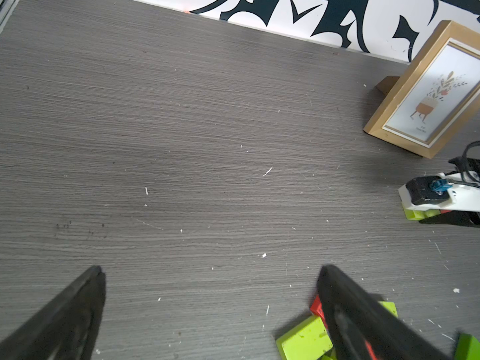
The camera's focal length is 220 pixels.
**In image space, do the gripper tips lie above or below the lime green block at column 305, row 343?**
The gripper tips appear above the lime green block at column 305, row 343 in the frame.

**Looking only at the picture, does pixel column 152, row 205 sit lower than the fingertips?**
No.

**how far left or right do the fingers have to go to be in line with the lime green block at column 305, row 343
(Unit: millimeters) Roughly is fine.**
Just about 109 millimeters right.

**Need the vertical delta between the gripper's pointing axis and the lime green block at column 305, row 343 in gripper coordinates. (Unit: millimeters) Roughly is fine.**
You need 203 millimeters down.

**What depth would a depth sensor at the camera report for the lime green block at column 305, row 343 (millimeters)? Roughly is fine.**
The camera is 250 millimeters from the lime green block at column 305, row 343.

